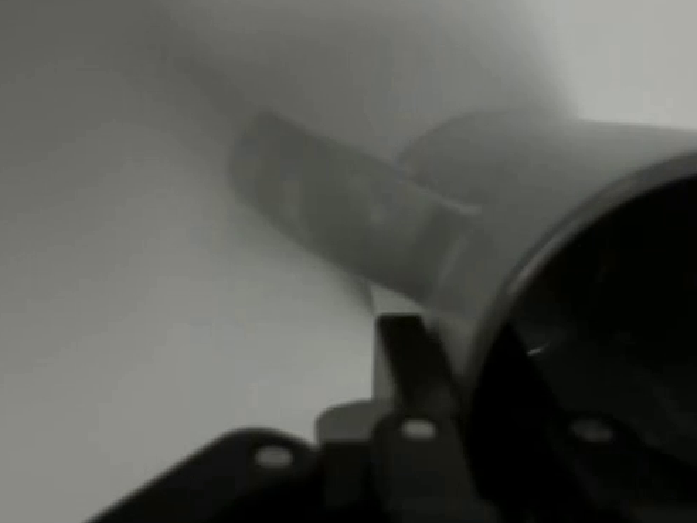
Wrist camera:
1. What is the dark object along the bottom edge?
A robot gripper
2. Compute the depth of the handle at (335, 193) in camera coordinates. Measure in cm.
26.1
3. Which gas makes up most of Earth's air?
Nitrogen
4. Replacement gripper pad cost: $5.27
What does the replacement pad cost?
$5.27
5. Depth estimate for point (27, 374), please. Measure in cm.
26.8
6. Give the depth of point (17, 190) relative to the camera. Measure in cm.
25.6
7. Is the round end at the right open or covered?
Open
8. Let me check the distance from point (145, 23) to the handle at (335, 193). Measure in cm.
6.3
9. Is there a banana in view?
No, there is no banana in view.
